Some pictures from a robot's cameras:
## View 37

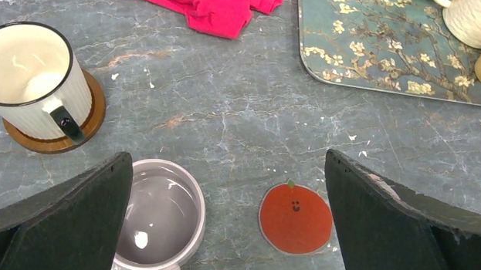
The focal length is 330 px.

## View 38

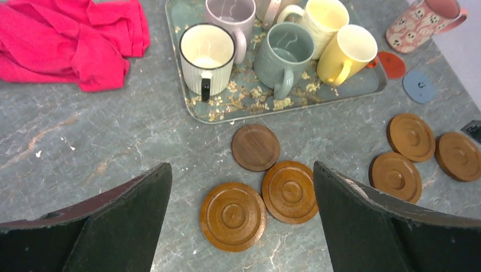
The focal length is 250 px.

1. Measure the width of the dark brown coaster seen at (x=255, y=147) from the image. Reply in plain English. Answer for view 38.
90 mm, roughly.
